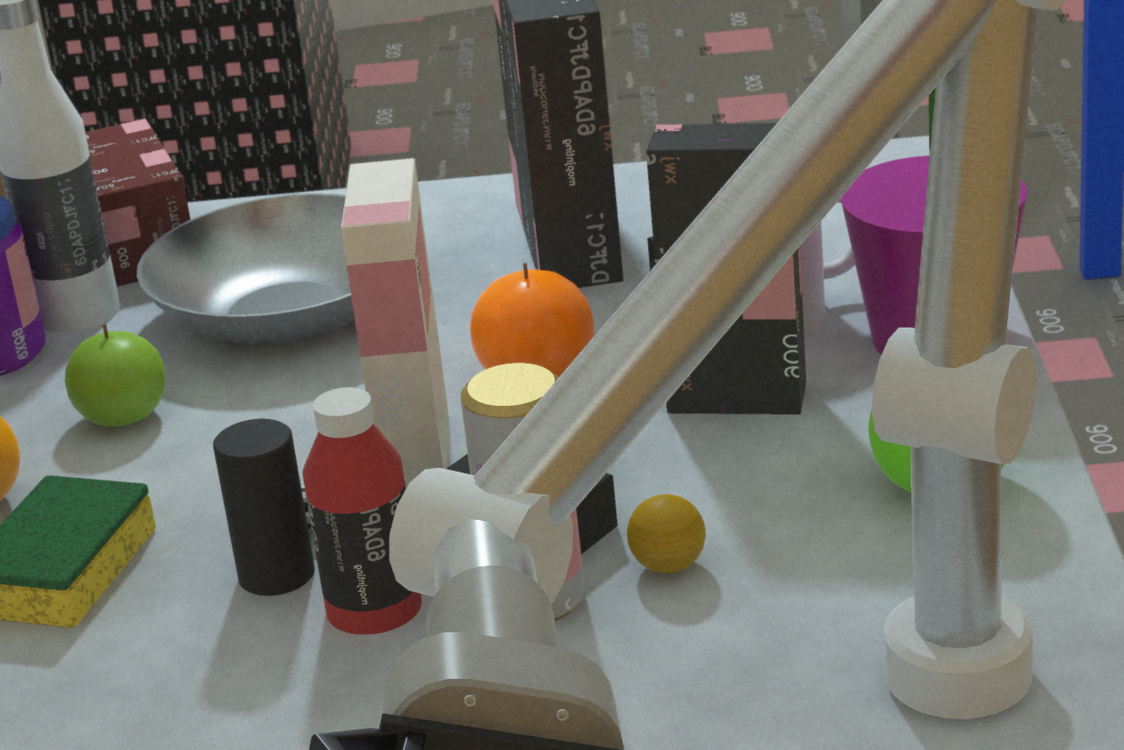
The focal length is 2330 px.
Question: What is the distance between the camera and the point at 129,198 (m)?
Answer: Approx. 1.63 m

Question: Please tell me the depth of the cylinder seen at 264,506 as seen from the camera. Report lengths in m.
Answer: Approx. 1.26 m

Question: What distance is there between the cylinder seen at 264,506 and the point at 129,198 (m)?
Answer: Approx. 0.44 m

